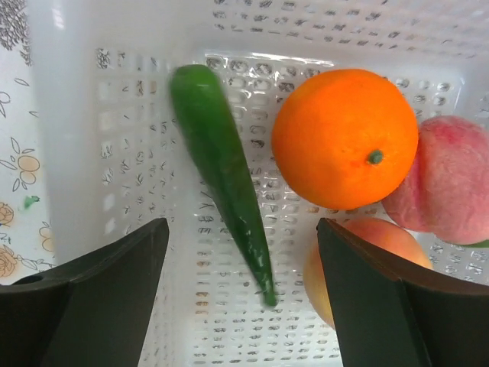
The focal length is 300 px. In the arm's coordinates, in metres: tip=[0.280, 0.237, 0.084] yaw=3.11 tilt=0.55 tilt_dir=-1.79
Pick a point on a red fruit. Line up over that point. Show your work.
Red fruit: at (452, 181)
Going straight down, the gripper lands at: (237, 204)
Gap right in the picture ≈ 0.106 m
Gap up in the picture ≈ 0.020 m
Picture right, in the arm's axes = (cos(yaw), sin(yaw)) = (cos(3.11), sin(3.11)) = (-1.000, 0.032)
Picture up, in the arm's axes = (-sin(yaw), cos(yaw)) = (-0.032, -1.000)
Move = gap right * picture right + gap up * picture up = 0.106 * (-1.000, 0.032) + 0.020 * (-0.032, -1.000) = (-0.107, -0.017) m
Goal = tip + move = (0.280, 0.237) + (-0.107, -0.017) = (0.173, 0.220) m
Length of the move = sqrt((-0.107)^2 + (-0.017)^2) = 0.108 m
Lined up already (within 0.02 m)? 0.108 >= 0.02, so no
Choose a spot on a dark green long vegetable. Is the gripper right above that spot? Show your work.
Dark green long vegetable: at (208, 126)
Going straight down, the gripper lands at: (237, 204)
Gap right in the picture ≈ -0.014 m
Gap up in the picture ≈ 0.046 m
Picture right, in the arm's axes = (cos(yaw), sin(yaw)) = (cos(3.11), sin(3.11)) = (-1.000, 0.032)
Picture up, in the arm's axes = (-sin(yaw), cos(yaw)) = (-0.032, -1.000)
Move = gap right * picture right + gap up * picture up = -0.014 * (-1.000, 0.032) + 0.046 * (-0.032, -1.000) = (0.013, -0.046) m
Goal = tip + move = (0.280, 0.237) + (0.013, -0.046) = (0.293, 0.191) m
Length of the move = sqrt(0.013^2 + (-0.046)^2) = 0.048 m
Lined up (within 0.02 m)? 0.048 >= 0.02, so no
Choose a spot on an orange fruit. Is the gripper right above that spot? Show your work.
Orange fruit: at (345, 131)
Going straight down, the gripper lands at: (237, 204)
Gap right in the picture ≈ 0.046 m
Gap up in the picture ≈ 0.047 m
Picture right, in the arm's axes = (cos(yaw), sin(yaw)) = (cos(3.11), sin(3.11)) = (-1.000, 0.032)
Picture up, in the arm's axes = (-sin(yaw), cos(yaw)) = (-0.032, -1.000)
Move = gap right * picture right + gap up * picture up = 0.046 * (-1.000, 0.032) + 0.047 * (-0.032, -1.000) = (-0.048, -0.046) m
Goal = tip + move = (0.280, 0.237) + (-0.048, -0.046) = (0.232, 0.191) m
Length of the move = sqrt((-0.048)^2 + (-0.046)^2) = 0.066 m
Lined up (within 0.02 m)? 0.066 >= 0.02, so no
